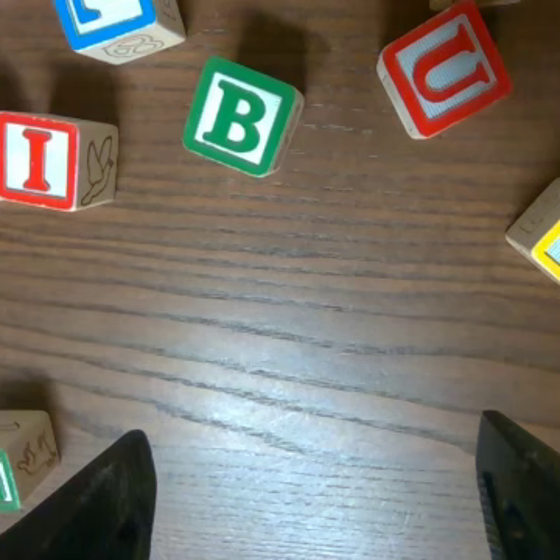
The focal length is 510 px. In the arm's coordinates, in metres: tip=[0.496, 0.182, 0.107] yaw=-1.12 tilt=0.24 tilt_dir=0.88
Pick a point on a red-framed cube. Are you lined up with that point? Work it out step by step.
Red-framed cube: at (58, 150)
Spot straight below the gripper: (328, 306)
Error right in the picture ≈ -0.089 m
Error up in the picture ≈ 0.060 m
Picture right, in the arm's axes = (cos(yaw), sin(yaw)) = (cos(-1.12), sin(-1.12)) = (0.436, -0.900)
Picture up, in the arm's axes = (-sin(yaw), cos(yaw)) = (0.900, 0.436)
Move = error right × picture right + error up × picture up = -0.089 × (0.436, -0.900) + 0.060 × (0.900, 0.436) = (0.015, 0.106) m
Goal = tip + move = (0.496, 0.182) + (0.015, 0.106) = (0.511, 0.288) m
Length of the move = √(0.015² + 0.106²) = 0.107 m
Lined up (within 0.02 m)? 0.107 ≥ 0.02, so no
